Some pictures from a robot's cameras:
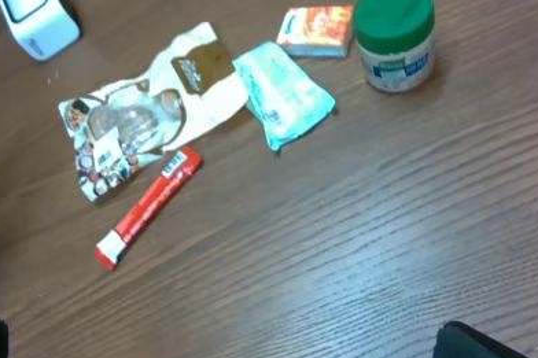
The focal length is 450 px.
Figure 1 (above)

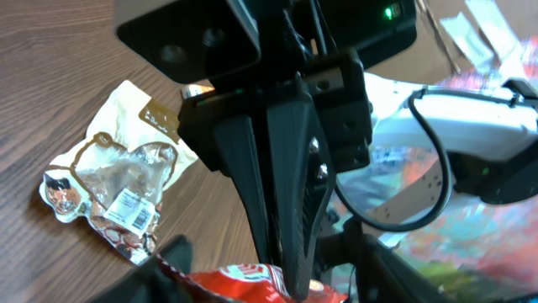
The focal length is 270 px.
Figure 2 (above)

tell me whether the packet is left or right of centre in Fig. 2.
left

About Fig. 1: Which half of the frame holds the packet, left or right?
left

